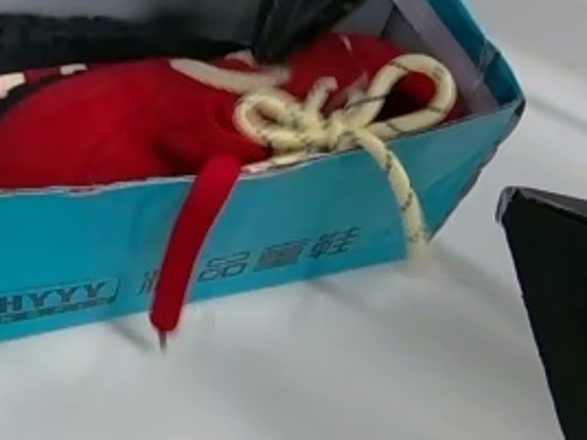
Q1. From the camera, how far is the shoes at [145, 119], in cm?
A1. Roughly 25.1 cm

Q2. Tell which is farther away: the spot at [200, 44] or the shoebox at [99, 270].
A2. The spot at [200, 44]

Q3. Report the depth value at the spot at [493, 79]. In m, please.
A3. Roughly 0.265 m

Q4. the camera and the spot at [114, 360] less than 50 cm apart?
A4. Yes

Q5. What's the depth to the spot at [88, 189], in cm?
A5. Roughly 20.6 cm

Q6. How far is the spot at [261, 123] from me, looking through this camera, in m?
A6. Roughly 0.243 m

